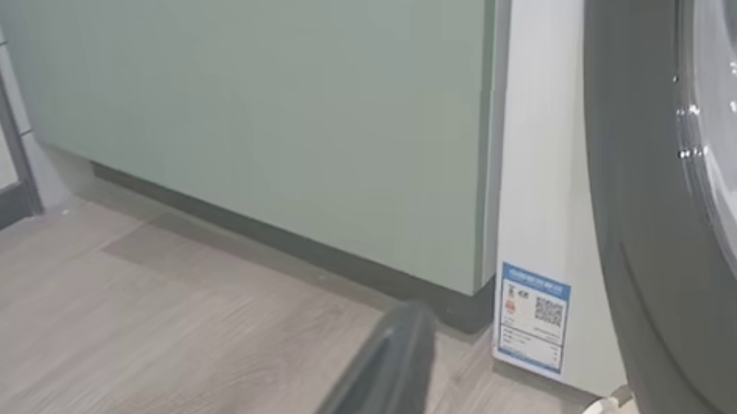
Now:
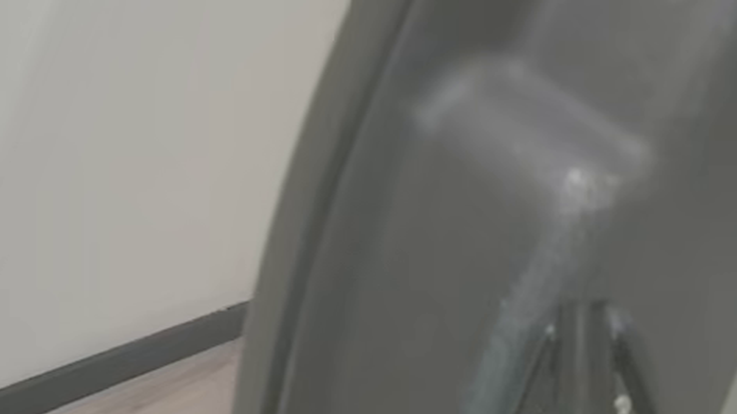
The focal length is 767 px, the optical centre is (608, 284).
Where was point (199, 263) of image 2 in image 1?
out of view
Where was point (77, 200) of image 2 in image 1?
out of view
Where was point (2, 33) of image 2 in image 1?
out of view
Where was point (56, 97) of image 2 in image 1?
out of view
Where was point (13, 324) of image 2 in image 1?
out of view
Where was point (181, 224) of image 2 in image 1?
out of view
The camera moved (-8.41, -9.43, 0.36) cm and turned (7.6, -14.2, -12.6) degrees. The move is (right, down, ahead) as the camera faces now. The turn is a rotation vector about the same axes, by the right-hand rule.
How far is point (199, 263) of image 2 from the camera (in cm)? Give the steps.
In image 1: out of view, so can't triangulate
Depth ≈ 87.6 cm
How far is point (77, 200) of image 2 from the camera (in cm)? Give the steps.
In image 1: out of view, so can't triangulate
Depth ≈ 74.2 cm
